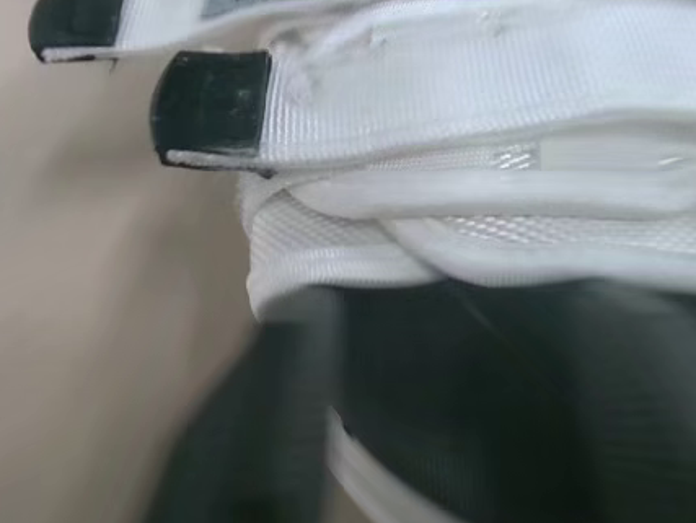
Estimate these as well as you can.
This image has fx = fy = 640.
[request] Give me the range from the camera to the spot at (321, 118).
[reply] 10.8 cm
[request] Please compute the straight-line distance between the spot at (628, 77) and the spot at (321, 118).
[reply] 5.0 cm
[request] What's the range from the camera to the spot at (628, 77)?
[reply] 9.9 cm
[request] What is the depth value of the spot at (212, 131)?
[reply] 11.3 cm
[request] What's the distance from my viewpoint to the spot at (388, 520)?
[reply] 9.8 cm
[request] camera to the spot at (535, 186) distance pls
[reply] 9.6 cm
